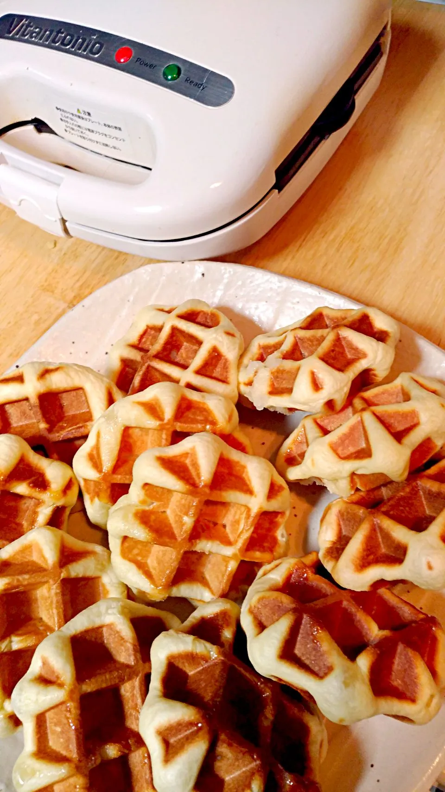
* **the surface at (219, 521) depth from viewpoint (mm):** 391
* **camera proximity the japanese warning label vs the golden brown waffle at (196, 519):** golden brown waffle
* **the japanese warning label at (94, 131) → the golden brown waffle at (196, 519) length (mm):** 229
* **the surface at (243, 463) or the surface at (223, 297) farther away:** surface at (223, 297)
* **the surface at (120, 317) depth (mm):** 477
